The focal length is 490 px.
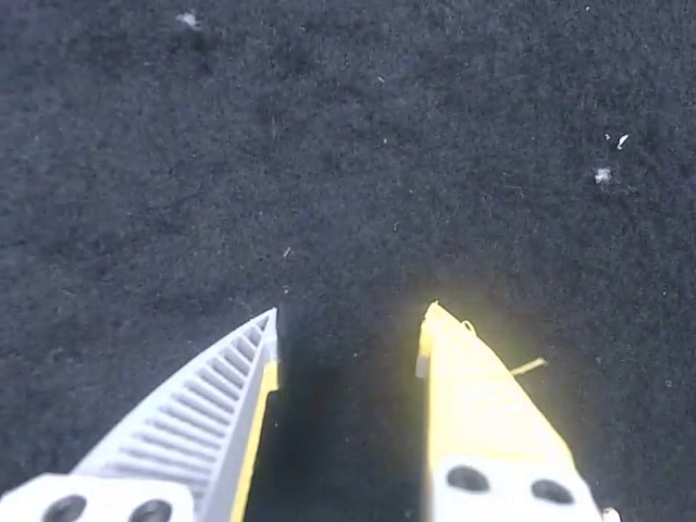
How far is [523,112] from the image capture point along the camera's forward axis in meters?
0.177

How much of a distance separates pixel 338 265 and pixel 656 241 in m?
0.132

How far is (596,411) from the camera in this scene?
182mm

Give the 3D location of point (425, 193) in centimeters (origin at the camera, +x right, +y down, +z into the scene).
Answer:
(3.0, -2.0, 16.3)

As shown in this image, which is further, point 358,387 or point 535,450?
point 358,387

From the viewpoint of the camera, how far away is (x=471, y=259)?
167mm

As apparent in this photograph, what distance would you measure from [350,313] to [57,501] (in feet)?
0.315

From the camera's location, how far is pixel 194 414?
3.59 inches

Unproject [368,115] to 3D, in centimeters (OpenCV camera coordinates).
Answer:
(1.0, -4.4, 15.7)

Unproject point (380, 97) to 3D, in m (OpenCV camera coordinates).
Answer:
(0.014, -0.050, 0.159)

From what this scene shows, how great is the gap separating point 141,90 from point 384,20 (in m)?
0.079

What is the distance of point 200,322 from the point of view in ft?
0.454

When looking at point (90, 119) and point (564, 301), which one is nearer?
point (90, 119)

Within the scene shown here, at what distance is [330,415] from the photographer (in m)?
0.149

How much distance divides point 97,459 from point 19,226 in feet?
0.244

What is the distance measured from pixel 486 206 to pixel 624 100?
3.03 inches

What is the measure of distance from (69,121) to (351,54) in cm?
8.4

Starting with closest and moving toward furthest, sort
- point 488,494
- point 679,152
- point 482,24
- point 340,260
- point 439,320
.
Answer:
1. point 488,494
2. point 439,320
3. point 340,260
4. point 482,24
5. point 679,152

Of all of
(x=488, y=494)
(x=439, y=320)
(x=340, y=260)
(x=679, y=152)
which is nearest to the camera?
(x=488, y=494)

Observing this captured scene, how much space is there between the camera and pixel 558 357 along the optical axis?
17.8 cm

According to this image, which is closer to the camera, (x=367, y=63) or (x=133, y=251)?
(x=133, y=251)

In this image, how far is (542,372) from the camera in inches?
6.91

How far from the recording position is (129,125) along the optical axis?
0.443ft
